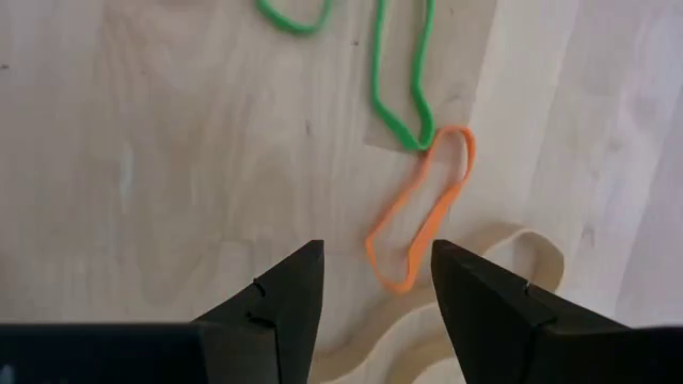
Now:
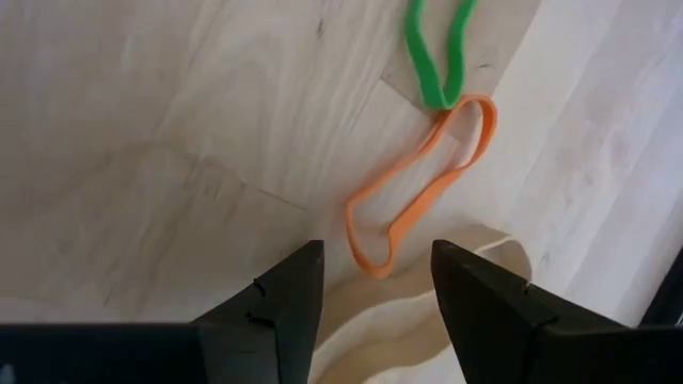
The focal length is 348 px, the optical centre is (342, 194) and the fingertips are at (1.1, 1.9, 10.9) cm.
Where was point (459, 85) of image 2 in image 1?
[430, 127]
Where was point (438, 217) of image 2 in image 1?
[454, 223]
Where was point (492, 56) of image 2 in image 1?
[457, 89]
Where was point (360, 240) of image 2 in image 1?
[381, 266]
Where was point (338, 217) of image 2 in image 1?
[363, 253]
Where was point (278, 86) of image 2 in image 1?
[290, 175]
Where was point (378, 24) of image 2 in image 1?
[350, 106]
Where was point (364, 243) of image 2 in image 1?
[386, 267]
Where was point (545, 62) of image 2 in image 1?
[517, 69]
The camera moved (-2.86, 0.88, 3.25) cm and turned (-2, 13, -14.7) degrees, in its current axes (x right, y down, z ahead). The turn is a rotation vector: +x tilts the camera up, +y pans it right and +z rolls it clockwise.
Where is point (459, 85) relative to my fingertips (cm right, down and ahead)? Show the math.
In image 1: (430, 127)
Lens distortion: small
Without the rotation = (430, 127) rotated by (2, -13, 14.7) degrees = (365, 131)
Disparity in x = 365 − 459 = -94 px
Pixels from centre = 365 − 342 = 23 px
Depth = (focal length × move right − pixels from centre × move ahead) ÷ disparity = (348 × (-2.86) − 23 × 3.25) ÷ (-94) = (-995.28 − 74.75) ÷ (-94) = -1070.03 ÷ (-94) = 11.4 cm
Right of the camera = (x − centre x) × depth ÷ focal length = (459 − 342) × 11.4 ÷ 348 = 3.8 cm
Down from the camera = (y − centre y) × depth ÷ focal length = (85 − 194) × 11.4 ÷ 348 = -3.6 cm
From the fingertips = (right, down, depth) − fingertips = (3.8, -3.6, 11.4) − (1.1, 1.9, 10.9) = (2.7, -5.5, 0.5) cm
If I closed now, would that point be between the fingertips? no
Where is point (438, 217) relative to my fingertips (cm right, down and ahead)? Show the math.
In image 1: (454, 223)
Lens distortion: small
Without the rotation = (454, 223) rotated by (2, -13, 14.7) degrees = (363, 226)
Disparity in x = 363 − 438 = -75 px
Pixels from centre = 363 − 342 = 21 px
Depth = (focal length × move right − pixels from centre × move ahead) ÷ disparity = (348 × (-2.86) − 21 × 3.25) ÷ (-75) = (-995.28 − 68.25) ÷ (-75) = -1063.53 ÷ (-75) = 14.2 cm
Right of the camera = (x − centre x) × depth ÷ focal length = (438 − 342) × 14.2 ÷ 348 = 3.9 cm
Down from the camera = (y − centre y) × depth ÷ focal length = (217 − 194) × 14.2 ÷ 348 = 0.9 cm
From the fingertips = (right, down, depth) − fingertips = (3.9, 0.9, 14.2) − (1.1, 1.9, 10.9) = (2.8, -1.0, 3.3) cm
If I closed now, would that point be between the fingertips? no
